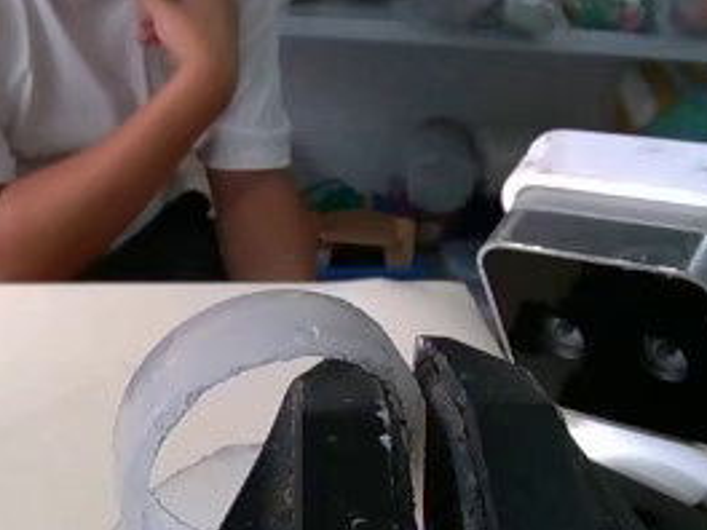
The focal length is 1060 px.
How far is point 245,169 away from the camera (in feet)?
3.435

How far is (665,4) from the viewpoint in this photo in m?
1.535

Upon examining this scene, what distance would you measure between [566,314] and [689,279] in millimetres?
22

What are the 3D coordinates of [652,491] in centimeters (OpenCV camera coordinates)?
(5.1, 3.9, 18.3)

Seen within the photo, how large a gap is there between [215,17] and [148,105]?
0.296 feet

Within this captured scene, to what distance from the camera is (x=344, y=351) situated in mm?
96

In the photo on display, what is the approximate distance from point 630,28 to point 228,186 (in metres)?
0.764

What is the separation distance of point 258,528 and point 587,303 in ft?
0.332

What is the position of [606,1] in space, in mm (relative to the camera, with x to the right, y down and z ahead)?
(358, -375, 1533)

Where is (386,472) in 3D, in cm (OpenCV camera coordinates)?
(0.2, 1.5, 7.4)

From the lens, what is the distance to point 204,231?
1.081m

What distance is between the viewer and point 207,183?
1.075m

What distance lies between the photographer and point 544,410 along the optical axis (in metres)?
0.081

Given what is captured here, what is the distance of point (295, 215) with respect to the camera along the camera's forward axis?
1085mm

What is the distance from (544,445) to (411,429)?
0.017 m

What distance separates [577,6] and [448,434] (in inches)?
60.54

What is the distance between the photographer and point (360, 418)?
0.081 meters

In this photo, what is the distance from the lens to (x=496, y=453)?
0.248ft
